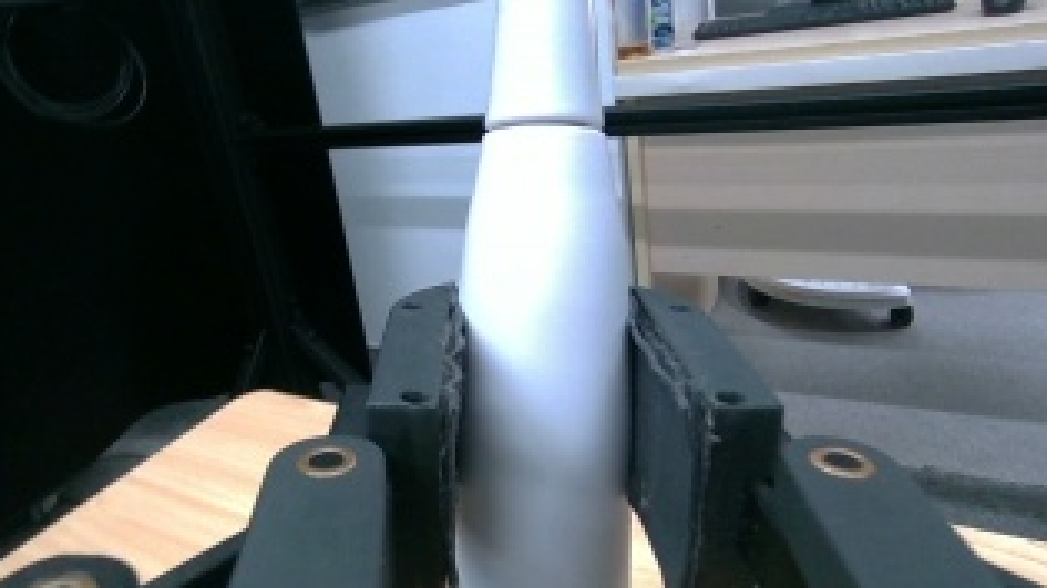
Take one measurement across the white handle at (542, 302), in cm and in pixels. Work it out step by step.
Physical span: about 2.3 cm
Endpoints: (460, 301), (626, 304)
Span in pixels = sqrt((626 - 460)^2 + (304 - 301)^2) = 166 px
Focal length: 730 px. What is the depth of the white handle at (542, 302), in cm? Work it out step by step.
Depth = focal length * physical span / span in pixels = 730 * 2.3 / 166 = 10.1 cm
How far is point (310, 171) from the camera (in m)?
1.592
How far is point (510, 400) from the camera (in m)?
0.094
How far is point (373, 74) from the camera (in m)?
1.548
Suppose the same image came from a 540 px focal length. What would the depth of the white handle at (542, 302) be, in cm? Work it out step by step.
Depth = focal length * physical span / span in pixels = 540 * 2.3 / 166 = 7.5 cm
